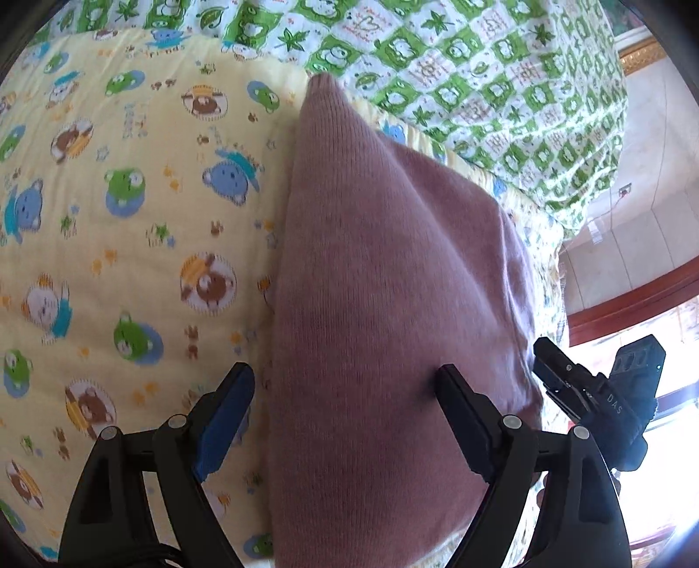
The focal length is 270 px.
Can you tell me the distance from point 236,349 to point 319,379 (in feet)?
0.14

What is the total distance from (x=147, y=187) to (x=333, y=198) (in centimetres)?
8.7

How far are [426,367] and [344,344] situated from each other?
0.04 m

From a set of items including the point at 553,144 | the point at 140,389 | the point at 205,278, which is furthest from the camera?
the point at 553,144

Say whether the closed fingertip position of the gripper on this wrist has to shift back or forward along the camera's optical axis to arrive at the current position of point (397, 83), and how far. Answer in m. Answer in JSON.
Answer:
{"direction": "forward", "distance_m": 0.028}

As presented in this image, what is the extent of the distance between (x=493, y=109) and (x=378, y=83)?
0.370 feet

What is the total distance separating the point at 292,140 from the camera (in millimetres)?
147

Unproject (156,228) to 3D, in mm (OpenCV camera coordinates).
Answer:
(-82, -28, 94)

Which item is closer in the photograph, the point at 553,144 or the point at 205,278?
the point at 205,278

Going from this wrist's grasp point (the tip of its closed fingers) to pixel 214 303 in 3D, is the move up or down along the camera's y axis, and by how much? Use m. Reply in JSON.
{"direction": "up", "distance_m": 0.030}

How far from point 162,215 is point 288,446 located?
0.11 metres

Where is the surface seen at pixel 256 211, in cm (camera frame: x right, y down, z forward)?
(-4.5, -4.2, 12.9)

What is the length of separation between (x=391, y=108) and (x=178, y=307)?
0.21 meters

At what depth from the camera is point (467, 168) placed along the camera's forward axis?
0.819 ft

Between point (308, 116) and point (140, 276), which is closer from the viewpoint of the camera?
point (140, 276)

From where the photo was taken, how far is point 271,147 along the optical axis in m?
0.14

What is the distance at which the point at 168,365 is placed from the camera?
9.3 cm

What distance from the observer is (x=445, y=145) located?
0.22 m

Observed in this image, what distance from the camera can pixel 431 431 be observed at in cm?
10.6

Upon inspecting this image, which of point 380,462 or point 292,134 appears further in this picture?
point 292,134

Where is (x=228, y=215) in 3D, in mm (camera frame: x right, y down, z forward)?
(-56, -37, 119)

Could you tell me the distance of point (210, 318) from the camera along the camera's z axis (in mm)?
109

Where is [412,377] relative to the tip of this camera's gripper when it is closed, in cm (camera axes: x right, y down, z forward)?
(2.8, 0.0, -2.5)

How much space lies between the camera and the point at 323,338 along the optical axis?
10.0cm

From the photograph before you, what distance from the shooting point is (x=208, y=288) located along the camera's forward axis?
0.358 feet

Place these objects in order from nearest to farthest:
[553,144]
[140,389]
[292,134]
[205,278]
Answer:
[140,389] → [205,278] → [292,134] → [553,144]

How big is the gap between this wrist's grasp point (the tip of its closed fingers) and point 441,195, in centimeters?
12.6
